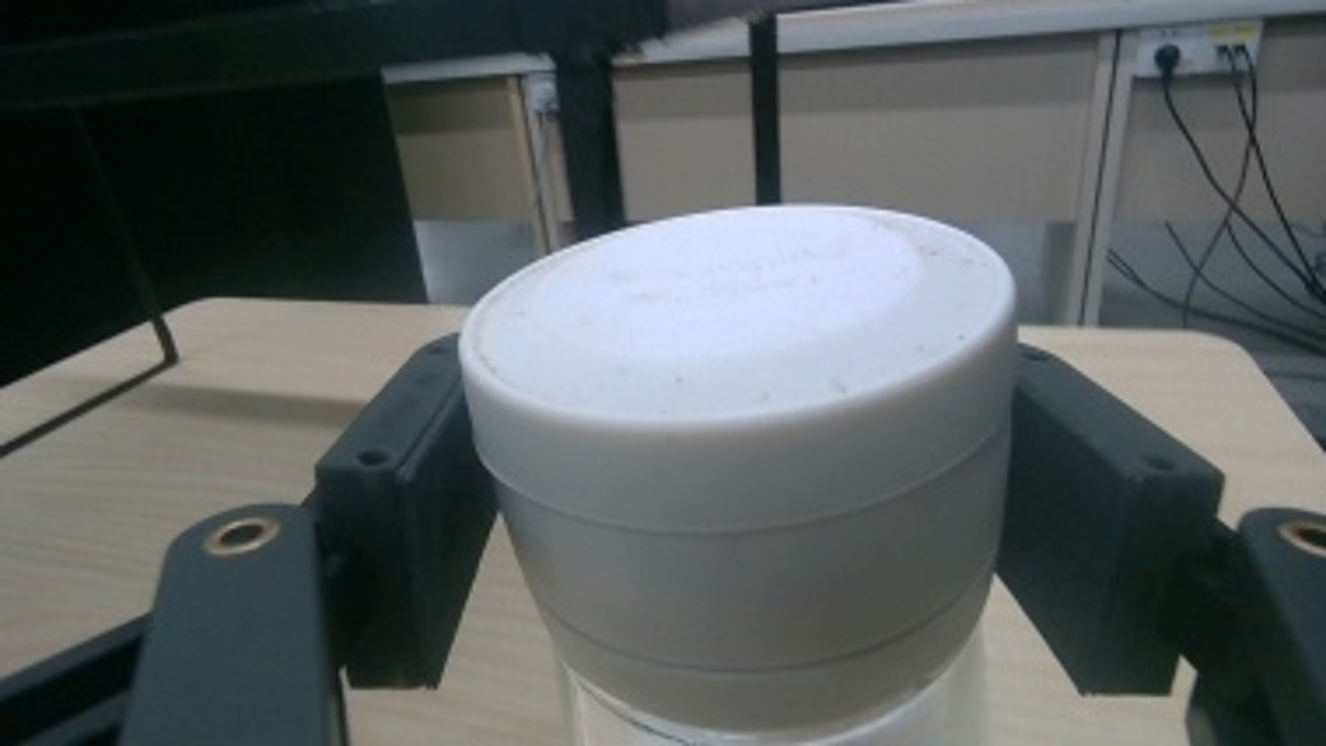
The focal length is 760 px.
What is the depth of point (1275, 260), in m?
1.415
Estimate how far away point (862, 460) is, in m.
0.063
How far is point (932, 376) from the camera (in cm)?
6.4
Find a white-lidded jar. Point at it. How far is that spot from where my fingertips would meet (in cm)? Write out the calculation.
Where the fingertips would meet: pixel (717, 370), depth ≈ 11.2 cm
White-lidded jar: pixel (739, 432), depth ≈ 6.1 cm
Ahead = object depth − fingertip depth = 6.1 − 11.2 = -5.1 cm
Right of the fingertips ≈ -0.2 cm
Down from the fingertips ≈ 0.2 cm
Straight-line distance = √(ahead² + right² + down²) = √((-5.1)² + (-0.2)² + 0.2²) = 5.1 cm
